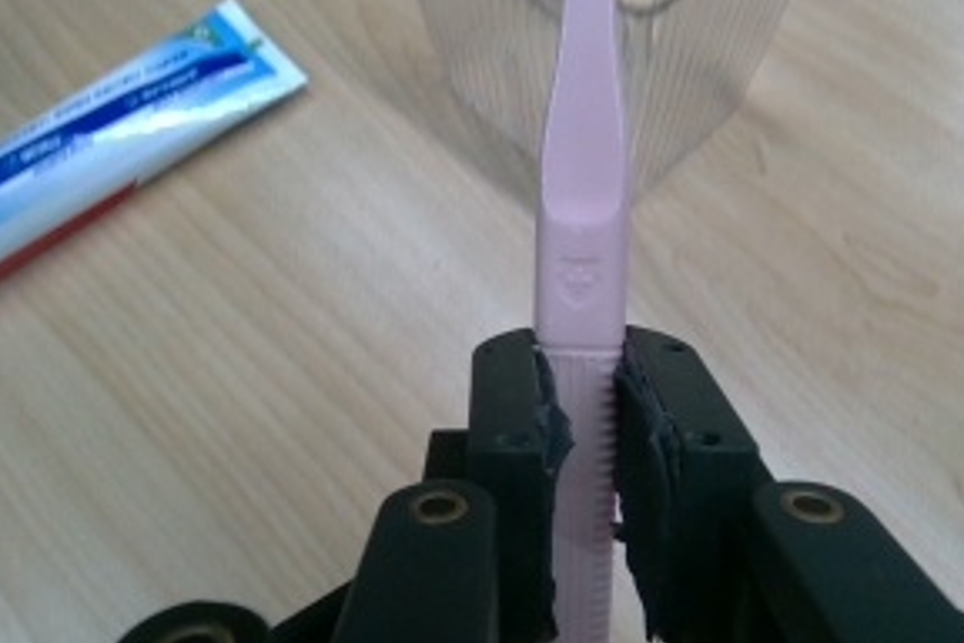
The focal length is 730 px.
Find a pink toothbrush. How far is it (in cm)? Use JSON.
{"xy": [584, 149], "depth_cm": 9.1}
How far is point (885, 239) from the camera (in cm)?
26.3
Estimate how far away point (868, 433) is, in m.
0.240
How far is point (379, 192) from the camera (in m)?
0.282
